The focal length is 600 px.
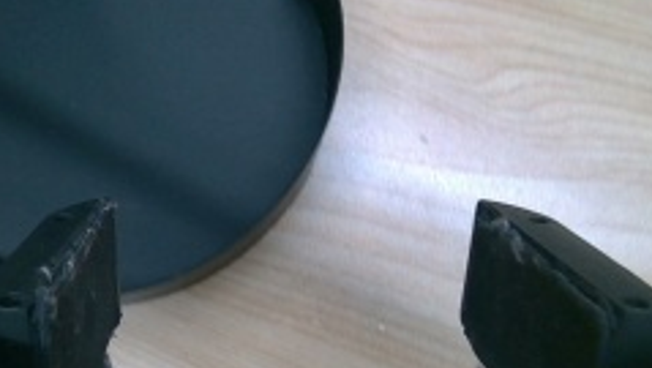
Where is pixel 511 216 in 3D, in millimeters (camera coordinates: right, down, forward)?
(28, 5, 96)

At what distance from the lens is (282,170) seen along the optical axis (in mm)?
191

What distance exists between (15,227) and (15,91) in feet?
0.154

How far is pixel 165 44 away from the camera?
0.651ft

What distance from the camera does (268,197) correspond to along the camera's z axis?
7.42 inches

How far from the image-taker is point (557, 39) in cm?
21.8

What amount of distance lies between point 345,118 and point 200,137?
0.048 m

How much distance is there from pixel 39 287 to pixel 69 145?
13.1 centimetres

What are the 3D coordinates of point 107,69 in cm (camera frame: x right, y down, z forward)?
(-7.3, -3.9, 19.4)

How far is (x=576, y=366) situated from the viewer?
0.077 metres

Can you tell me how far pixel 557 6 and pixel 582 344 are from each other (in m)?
0.173

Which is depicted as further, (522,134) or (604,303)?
(522,134)

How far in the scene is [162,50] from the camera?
19.8 centimetres

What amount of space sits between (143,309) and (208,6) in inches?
4.12

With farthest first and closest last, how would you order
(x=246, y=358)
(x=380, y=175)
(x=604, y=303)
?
(x=380, y=175) > (x=246, y=358) > (x=604, y=303)

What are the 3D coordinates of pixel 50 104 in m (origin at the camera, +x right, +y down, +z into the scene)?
(-0.091, -0.027, 0.188)

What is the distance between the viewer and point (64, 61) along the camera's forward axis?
0.193 metres

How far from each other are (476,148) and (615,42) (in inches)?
2.51

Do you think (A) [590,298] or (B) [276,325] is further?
(B) [276,325]

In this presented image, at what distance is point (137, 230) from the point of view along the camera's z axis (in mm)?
181

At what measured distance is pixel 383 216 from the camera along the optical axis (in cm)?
19.3

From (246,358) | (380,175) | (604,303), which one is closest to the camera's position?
(604,303)

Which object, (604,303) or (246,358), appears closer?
(604,303)
